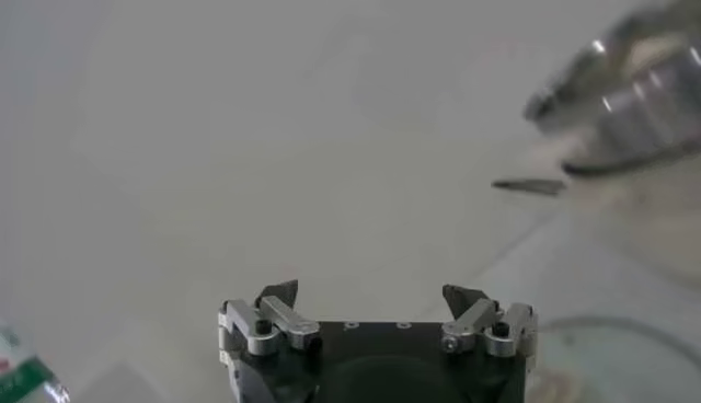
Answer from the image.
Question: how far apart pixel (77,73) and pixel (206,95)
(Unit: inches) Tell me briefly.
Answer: Straight-line distance, pixel (77,73) to pixel (206,95): 9.2 inches.

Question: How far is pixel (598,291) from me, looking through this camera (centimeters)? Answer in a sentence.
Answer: In this image, the depth of pixel (598,291) is roughly 43.4 centimeters.

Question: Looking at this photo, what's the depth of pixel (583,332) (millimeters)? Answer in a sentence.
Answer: The distance from the camera to pixel (583,332) is 401 millimeters.

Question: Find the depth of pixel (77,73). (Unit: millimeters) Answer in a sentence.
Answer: Relative to the camera, pixel (77,73) sits at a depth of 632 millimeters.

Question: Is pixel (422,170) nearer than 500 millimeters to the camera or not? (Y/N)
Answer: N

